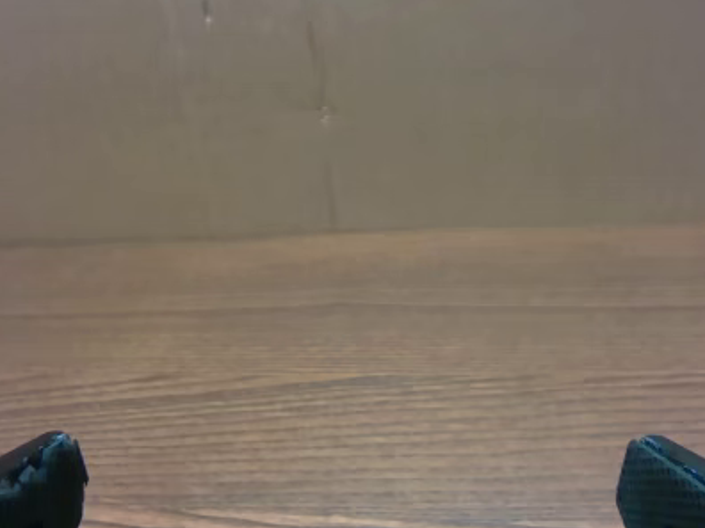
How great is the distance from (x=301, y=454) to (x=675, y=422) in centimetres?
22.3

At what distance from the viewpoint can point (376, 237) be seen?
24.56 inches

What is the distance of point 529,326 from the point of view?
44.6 centimetres

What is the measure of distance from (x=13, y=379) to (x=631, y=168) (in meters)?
0.59

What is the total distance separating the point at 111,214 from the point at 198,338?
28.0 centimetres

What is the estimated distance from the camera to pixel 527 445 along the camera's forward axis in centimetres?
33.8

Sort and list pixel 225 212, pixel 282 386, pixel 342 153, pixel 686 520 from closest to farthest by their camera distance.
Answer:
pixel 686 520
pixel 282 386
pixel 342 153
pixel 225 212

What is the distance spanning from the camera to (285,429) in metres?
0.37

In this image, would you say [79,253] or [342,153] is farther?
[79,253]

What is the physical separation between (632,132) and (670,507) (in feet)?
1.81

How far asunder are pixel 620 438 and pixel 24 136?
0.66 meters

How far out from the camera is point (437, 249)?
58.2 cm

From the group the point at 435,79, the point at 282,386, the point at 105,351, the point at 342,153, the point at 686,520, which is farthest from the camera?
the point at 342,153

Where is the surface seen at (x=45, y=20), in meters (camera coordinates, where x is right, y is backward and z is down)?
(-0.315, -0.581, -0.250)

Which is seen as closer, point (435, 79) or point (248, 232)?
point (435, 79)

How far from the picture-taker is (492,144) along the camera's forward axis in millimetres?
582

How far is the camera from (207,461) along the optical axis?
354 millimetres

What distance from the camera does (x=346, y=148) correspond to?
1.982 feet

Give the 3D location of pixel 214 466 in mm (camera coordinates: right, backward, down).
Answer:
(-83, -349, 122)

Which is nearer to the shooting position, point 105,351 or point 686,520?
point 686,520

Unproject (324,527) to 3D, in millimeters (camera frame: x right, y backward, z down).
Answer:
(-14, -302, 137)

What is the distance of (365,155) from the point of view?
1.982 feet

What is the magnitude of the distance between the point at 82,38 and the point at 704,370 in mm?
627
